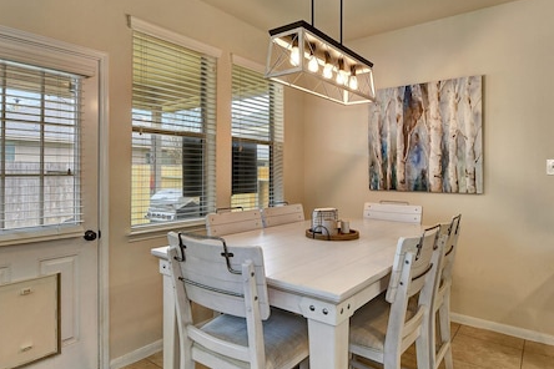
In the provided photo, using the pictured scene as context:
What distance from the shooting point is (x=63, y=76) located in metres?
2.12

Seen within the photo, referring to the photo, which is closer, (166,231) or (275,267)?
(275,267)

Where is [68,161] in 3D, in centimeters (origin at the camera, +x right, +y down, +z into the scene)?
(-128, -15, 216)

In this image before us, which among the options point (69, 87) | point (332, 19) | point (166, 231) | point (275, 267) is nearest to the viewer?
point (275, 267)

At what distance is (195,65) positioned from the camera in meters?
2.89

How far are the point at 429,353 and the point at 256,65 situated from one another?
2.76 metres

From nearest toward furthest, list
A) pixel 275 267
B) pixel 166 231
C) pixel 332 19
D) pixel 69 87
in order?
pixel 275 267
pixel 69 87
pixel 166 231
pixel 332 19

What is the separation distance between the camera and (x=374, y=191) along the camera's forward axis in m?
3.64

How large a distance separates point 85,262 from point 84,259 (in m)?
0.02

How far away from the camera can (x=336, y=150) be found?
392 cm

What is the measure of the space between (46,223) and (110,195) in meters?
0.40

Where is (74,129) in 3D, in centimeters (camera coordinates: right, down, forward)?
(-126, -35, 218)

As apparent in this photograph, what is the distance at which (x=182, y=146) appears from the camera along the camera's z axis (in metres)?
2.83

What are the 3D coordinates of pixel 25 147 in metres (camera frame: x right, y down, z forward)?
(-1.41, -0.21, 1.97)

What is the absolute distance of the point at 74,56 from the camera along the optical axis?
2126 millimetres

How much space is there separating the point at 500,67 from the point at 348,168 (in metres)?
1.64

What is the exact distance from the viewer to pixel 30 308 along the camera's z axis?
2037mm

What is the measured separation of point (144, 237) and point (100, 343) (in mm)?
709

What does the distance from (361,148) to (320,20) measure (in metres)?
1.35

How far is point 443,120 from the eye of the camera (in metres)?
3.18

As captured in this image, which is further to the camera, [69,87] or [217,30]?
[217,30]

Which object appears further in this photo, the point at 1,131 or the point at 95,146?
the point at 95,146

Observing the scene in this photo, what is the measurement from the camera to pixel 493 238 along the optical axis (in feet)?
9.96
